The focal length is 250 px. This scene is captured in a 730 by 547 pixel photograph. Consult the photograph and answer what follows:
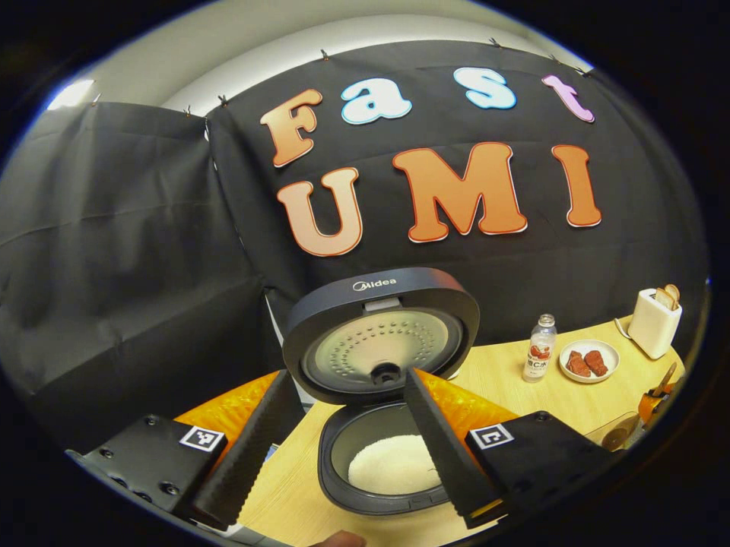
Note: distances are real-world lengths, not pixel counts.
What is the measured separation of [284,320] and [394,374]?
2.895 ft

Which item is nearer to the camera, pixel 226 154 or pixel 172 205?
pixel 172 205

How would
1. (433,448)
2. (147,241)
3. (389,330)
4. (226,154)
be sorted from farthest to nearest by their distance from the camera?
(226,154), (147,241), (389,330), (433,448)

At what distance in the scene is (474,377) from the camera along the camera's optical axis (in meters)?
0.567

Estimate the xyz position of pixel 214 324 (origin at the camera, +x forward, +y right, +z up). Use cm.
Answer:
(71.3, -52.4, -20.4)

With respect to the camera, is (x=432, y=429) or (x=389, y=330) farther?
(x=389, y=330)

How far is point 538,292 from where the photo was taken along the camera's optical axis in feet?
2.100

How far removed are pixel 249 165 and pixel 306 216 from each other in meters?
0.427

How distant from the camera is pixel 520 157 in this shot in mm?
537

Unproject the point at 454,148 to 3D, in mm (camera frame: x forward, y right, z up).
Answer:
(599, 274, 419)

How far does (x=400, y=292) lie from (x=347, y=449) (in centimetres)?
31.4

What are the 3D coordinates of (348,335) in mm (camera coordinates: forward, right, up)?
(264, -18, -79)

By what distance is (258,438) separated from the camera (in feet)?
0.243

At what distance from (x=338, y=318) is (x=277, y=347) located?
3.342ft

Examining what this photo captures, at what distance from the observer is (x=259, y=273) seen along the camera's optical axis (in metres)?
1.016

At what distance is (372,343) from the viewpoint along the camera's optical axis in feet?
0.921

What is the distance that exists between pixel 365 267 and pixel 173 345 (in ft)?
2.285

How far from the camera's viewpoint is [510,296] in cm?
68.0

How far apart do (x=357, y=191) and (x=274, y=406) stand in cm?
75.7

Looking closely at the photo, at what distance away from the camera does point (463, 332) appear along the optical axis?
0.269 m

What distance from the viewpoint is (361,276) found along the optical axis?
233 millimetres

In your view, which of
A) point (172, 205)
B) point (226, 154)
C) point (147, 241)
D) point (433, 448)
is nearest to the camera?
point (433, 448)

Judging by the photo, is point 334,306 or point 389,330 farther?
point 389,330
